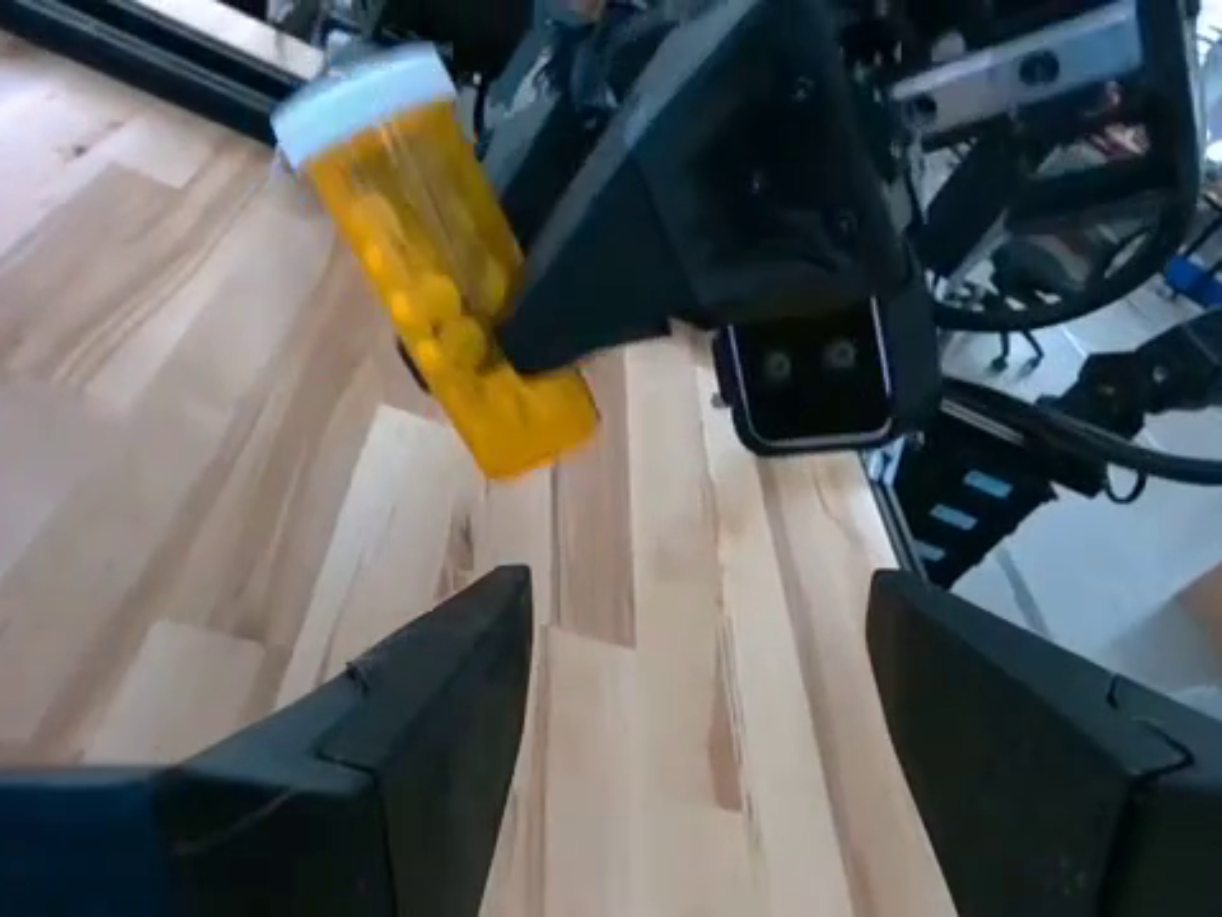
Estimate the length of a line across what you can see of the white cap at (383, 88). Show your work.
Actual size ~ 2.5 cm
Edges: (277, 136), (442, 63)
Size in the image = sqrt((442 - 277)**2 + (136 - 63)**2) = 180 px
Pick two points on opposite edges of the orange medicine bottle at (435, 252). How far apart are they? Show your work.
Actual size ~ 6.5 cm
Edges: (344, 70), (541, 464)
Size in the image = sqrt((541 - 344)**2 + (464 - 70)**2) = 441 px
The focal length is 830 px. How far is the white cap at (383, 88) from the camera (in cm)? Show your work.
Depth = focal length * actual size / size in the image = 830 * 2.5 / 180 = 11.5 cm
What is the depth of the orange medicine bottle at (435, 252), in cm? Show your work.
Depth = focal length * actual size / size in the image = 830 * 6.5 / 441 = 12.2 cm
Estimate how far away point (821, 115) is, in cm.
15.0
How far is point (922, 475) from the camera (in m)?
0.691
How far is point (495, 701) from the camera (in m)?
0.085
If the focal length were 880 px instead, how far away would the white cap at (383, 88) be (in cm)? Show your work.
Depth = focal length * actual size / size in the image = 880 * 2.5 / 180 = 12.2 cm
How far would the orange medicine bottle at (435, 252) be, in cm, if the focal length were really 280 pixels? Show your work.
Depth = focal length * actual size / size in the image = 280 * 6.5 / 441 = 4.1 cm
